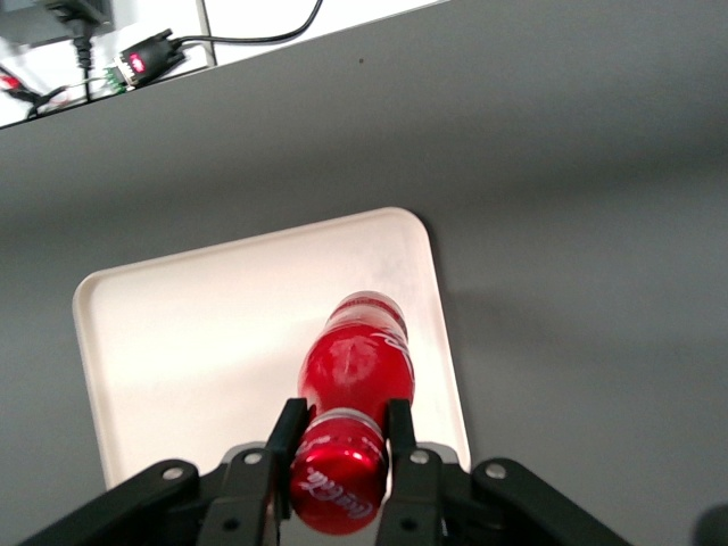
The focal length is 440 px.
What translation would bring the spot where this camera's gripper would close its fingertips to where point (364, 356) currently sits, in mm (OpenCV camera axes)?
(8, -23, 7)

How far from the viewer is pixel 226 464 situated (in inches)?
4.22

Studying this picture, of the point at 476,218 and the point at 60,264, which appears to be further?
the point at 60,264

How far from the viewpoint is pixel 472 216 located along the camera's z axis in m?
0.386

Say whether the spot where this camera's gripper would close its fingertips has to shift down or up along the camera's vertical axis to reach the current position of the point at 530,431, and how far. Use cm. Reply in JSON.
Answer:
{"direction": "down", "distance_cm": 8.5}

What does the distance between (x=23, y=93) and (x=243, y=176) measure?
0.260 metres

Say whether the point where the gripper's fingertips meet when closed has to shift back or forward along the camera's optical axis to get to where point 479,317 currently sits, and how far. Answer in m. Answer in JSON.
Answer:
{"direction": "forward", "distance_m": 0.232}

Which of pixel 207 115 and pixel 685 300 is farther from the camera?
pixel 207 115

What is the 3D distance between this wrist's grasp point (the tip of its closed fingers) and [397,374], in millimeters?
27

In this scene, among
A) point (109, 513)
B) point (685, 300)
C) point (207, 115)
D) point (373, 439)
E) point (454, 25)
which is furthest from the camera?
point (207, 115)

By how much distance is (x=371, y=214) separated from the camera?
0.397m

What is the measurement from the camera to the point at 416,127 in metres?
0.392

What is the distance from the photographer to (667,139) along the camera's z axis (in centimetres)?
36.1

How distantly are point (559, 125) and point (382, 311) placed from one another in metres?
0.267

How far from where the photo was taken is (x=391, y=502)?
0.273ft

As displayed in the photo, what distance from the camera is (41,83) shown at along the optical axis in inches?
17.90

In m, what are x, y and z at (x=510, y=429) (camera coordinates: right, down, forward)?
(0.124, 0.138, 0.385)

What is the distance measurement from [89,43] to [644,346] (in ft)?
1.979

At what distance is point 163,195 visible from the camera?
1.407ft

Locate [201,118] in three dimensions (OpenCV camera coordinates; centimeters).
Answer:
(-16.2, -15.0, 42.2)

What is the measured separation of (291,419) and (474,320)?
0.278 m

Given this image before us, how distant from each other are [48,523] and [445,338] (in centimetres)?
45.4

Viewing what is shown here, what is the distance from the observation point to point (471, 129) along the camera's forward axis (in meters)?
0.384

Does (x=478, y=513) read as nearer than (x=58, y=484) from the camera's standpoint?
Yes

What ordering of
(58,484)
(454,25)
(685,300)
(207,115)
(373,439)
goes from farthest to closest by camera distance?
(58,484)
(207,115)
(454,25)
(685,300)
(373,439)

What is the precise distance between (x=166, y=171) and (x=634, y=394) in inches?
18.66

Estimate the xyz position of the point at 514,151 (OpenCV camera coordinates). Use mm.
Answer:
(126, -106, 379)
